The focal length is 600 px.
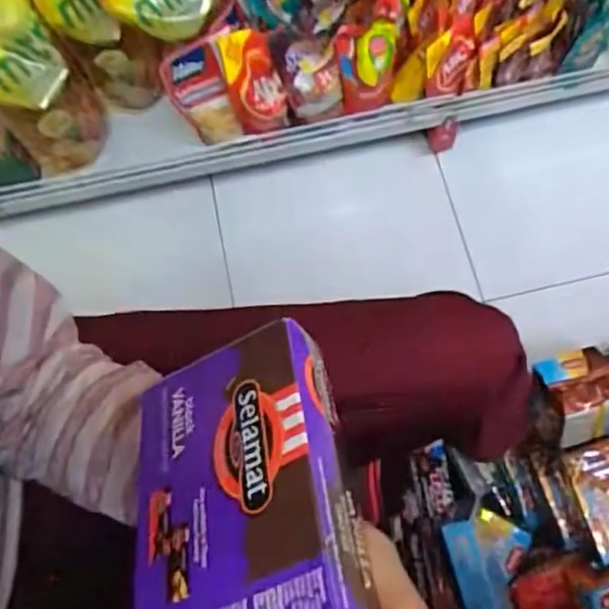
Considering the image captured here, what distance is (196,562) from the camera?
0.746 ft

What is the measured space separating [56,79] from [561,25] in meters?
0.700

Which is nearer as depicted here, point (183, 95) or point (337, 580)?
point (337, 580)

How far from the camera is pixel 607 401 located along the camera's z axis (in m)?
0.631

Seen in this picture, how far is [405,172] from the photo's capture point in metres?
1.034

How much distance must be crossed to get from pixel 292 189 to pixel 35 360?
747 millimetres

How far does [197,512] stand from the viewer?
0.239 metres

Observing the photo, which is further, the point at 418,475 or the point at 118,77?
the point at 118,77

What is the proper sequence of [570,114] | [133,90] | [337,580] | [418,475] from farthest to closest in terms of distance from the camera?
[570,114], [133,90], [418,475], [337,580]

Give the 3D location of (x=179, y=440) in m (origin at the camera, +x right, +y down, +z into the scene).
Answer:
(-0.053, 0.058, 0.264)

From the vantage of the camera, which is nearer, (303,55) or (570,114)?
(303,55)

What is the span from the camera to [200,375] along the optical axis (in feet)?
0.927

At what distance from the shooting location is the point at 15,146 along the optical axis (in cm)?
85.4

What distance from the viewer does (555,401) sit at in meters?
0.645

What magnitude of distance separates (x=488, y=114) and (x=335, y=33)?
1.046ft

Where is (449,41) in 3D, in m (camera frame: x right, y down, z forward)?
(0.203, -0.368, 0.816)

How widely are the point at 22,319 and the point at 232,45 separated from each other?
1.856 feet

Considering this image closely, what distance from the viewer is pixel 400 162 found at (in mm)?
1033

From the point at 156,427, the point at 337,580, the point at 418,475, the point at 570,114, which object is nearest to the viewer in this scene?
the point at 337,580

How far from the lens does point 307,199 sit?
3.468ft

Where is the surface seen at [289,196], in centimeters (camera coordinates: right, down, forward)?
(-2.5, -19.0, 105.2)

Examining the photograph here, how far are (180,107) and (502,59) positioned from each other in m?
0.469
